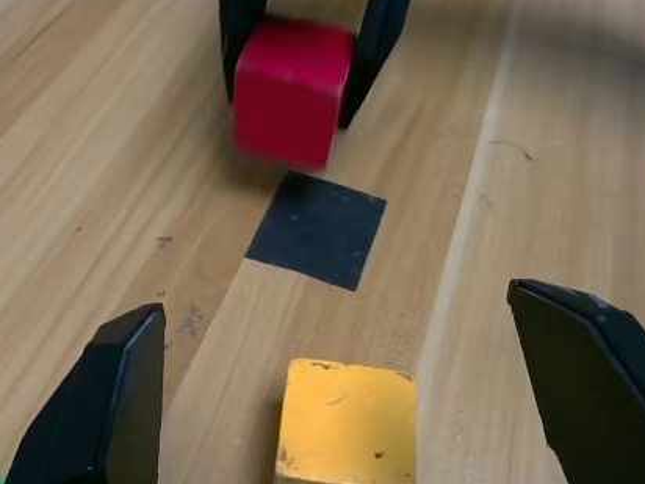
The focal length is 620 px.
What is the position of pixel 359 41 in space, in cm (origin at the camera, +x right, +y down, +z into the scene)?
(1.3, -7.2, 23.2)

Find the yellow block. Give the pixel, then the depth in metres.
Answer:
(345, 437), 0.176 metres

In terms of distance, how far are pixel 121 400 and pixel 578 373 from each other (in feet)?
0.232

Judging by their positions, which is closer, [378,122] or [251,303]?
[251,303]

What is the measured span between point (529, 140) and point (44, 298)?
24.1cm

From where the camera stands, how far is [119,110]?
0.310m

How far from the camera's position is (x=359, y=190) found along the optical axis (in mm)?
291

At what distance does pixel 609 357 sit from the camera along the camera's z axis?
92 millimetres

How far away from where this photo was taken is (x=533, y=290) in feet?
0.391

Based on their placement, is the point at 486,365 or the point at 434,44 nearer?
the point at 486,365

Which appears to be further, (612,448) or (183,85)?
(183,85)

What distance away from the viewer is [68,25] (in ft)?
1.147

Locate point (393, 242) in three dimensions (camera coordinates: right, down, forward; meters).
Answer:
(0.030, 0.000, 0.274)

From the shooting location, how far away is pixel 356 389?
0.186m

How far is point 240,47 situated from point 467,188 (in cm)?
12.6

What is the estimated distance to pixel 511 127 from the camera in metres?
0.327

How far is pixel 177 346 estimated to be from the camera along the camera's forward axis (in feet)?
0.758

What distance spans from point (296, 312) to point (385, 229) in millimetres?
59
